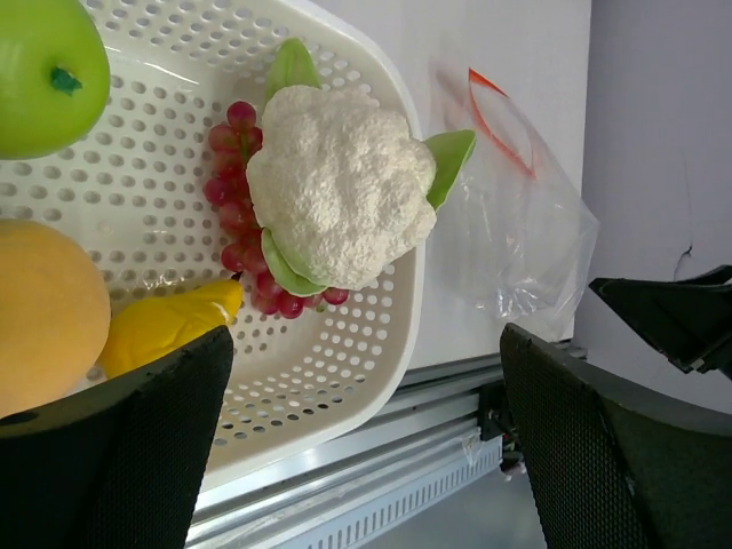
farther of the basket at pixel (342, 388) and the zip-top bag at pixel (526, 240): zip-top bag
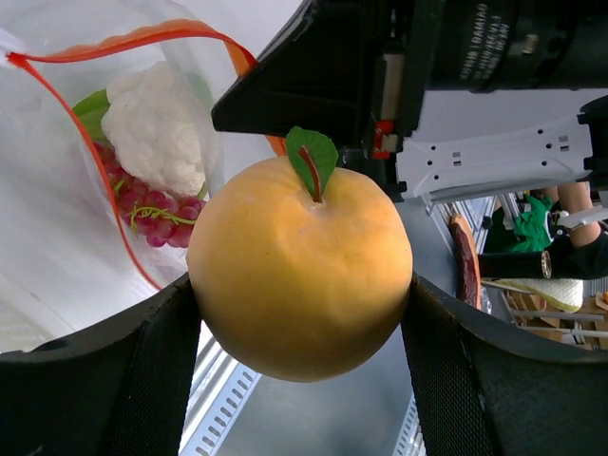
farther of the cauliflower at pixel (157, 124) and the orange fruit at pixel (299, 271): cauliflower
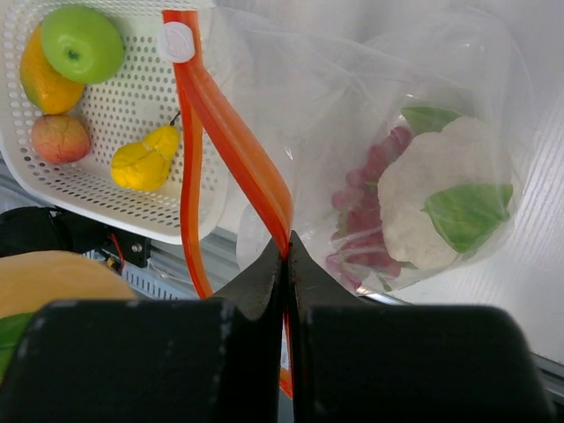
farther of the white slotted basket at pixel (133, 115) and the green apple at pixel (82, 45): white slotted basket
